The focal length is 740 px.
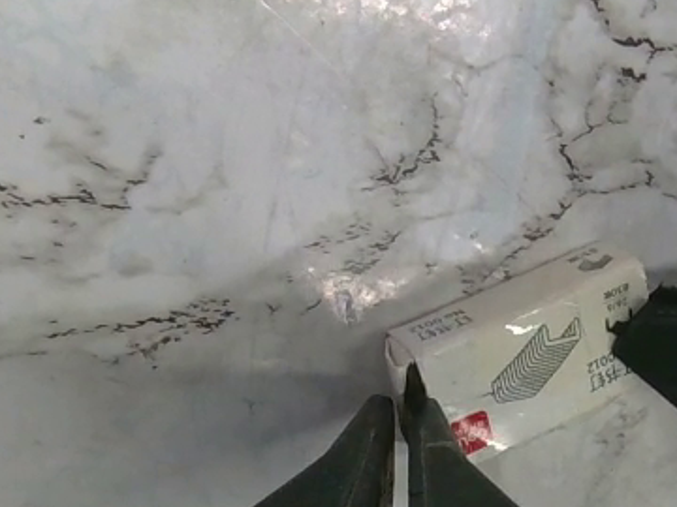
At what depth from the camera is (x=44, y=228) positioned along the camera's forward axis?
0.129 metres

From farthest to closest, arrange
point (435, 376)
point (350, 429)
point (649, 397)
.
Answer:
point (649, 397)
point (435, 376)
point (350, 429)

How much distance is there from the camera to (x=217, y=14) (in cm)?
12.8

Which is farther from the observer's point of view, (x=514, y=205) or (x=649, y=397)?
(x=649, y=397)

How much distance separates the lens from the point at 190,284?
0.138 m

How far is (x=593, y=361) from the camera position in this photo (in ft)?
0.506

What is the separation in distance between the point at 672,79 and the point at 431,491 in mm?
115

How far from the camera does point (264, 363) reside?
14.7 centimetres

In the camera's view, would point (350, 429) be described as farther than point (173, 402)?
No

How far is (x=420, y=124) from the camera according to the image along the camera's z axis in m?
0.144

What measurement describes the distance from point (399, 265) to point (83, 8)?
71 mm

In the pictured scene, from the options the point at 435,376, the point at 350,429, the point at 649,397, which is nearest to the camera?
the point at 350,429

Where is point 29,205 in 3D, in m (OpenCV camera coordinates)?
(-0.050, -0.007, 0.127)

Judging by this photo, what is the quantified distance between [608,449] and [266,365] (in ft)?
0.316

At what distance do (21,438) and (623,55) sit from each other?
0.140 metres

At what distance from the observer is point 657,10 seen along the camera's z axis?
0.153 meters

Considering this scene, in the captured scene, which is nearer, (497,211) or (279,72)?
(279,72)

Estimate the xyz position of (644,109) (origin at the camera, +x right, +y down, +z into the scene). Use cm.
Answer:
(6.7, -3.2, 15.9)

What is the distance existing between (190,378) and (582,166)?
93mm

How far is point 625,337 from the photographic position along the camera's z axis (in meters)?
0.151

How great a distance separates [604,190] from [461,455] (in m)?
0.082

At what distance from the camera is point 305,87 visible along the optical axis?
0.445ft

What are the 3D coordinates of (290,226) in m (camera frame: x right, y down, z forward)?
(-0.009, -0.005, 0.141)
